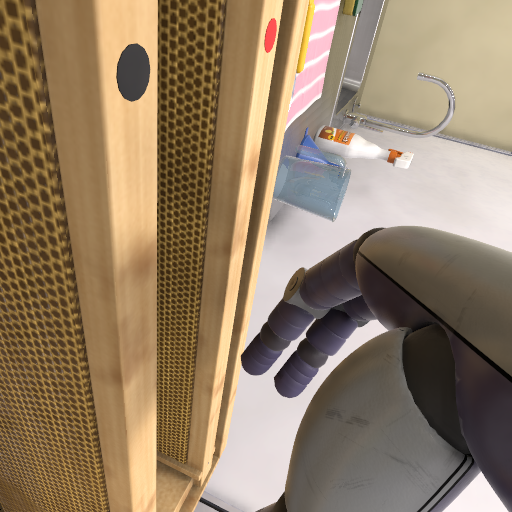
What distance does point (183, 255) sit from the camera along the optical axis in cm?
25.5

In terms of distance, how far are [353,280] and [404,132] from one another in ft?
4.90

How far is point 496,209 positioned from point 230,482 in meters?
1.16

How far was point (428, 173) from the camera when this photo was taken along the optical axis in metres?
1.42

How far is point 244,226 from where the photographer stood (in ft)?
0.81

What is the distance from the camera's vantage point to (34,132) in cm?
11.1

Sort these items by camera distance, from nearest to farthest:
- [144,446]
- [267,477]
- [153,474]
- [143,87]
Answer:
[143,87], [144,446], [153,474], [267,477]

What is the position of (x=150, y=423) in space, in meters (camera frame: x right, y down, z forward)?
(-0.054, 0.085, 0.208)

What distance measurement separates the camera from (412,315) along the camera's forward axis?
0.09 meters

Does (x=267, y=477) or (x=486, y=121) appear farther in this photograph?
(x=486, y=121)

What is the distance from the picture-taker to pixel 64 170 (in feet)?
0.38

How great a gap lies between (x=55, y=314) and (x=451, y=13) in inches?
76.75

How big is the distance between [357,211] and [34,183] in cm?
106.2

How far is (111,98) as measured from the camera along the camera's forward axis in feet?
0.33

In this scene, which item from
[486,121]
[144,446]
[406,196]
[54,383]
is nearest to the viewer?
[54,383]

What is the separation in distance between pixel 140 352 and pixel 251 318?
571mm

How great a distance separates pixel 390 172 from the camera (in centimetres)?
138.2

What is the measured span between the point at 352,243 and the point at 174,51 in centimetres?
12.4

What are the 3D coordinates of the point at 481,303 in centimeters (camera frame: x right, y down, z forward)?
(4.0, 0.8, 7.2)

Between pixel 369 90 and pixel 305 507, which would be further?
pixel 369 90

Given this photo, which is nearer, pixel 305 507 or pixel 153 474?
pixel 305 507

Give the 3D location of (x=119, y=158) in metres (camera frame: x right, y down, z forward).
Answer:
(-0.037, -0.027, 0.112)

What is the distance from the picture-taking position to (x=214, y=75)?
0.19m
